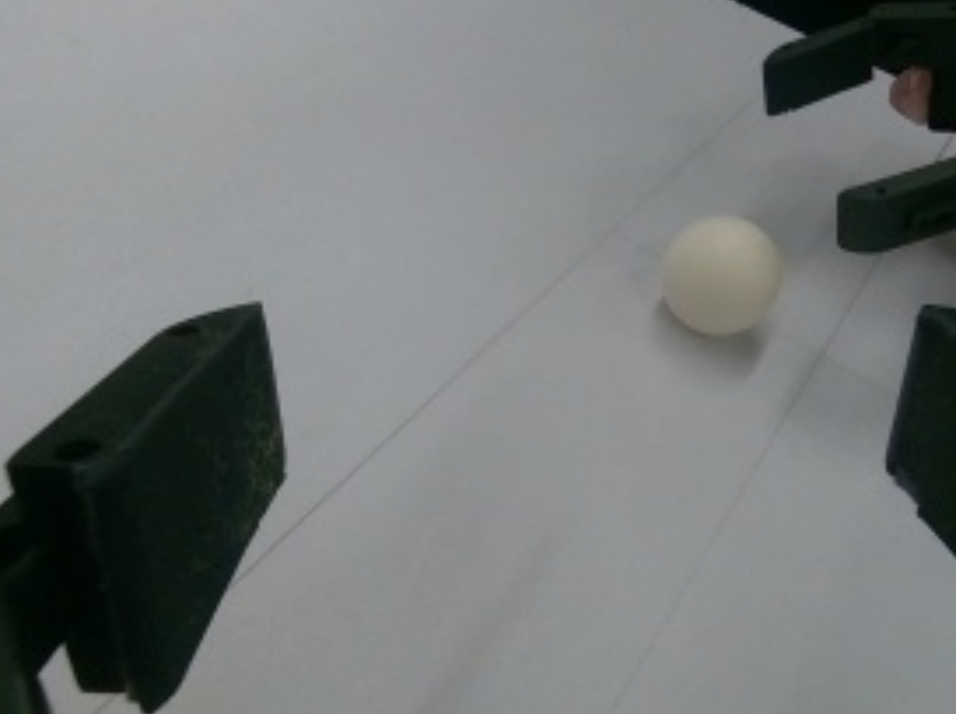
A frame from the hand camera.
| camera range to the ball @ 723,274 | 24.5 cm |
